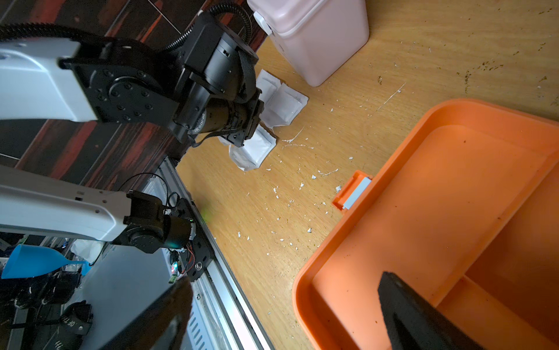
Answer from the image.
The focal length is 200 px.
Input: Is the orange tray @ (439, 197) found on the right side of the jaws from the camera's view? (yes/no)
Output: yes
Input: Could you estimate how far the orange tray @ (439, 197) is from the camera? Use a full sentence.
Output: The orange tray @ (439, 197) sits 163 mm from the camera.
